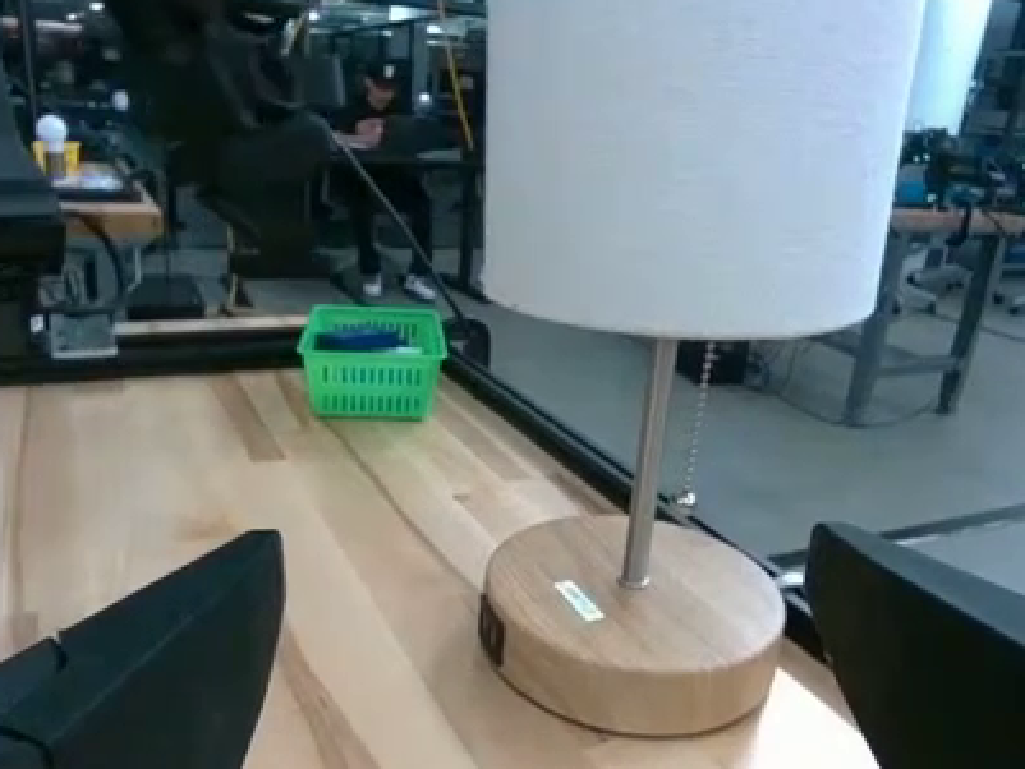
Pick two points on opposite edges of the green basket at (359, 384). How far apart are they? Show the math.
Actual size ≈ 10.5 cm
Edges: (302, 362), (440, 362)
Apparent size = 440 - 302 = 138 px
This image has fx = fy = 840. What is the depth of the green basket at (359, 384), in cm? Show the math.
Distance = focal length · actual size / apparent size = 840 · 10.5 / 138 = 63.9 cm
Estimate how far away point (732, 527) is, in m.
2.43
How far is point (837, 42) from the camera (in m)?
0.25
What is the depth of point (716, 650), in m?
0.34
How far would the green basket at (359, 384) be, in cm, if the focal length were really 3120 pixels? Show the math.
Distance = focal length · actual size / apparent size = 3120 · 10.5 / 138 = 237.4 cm
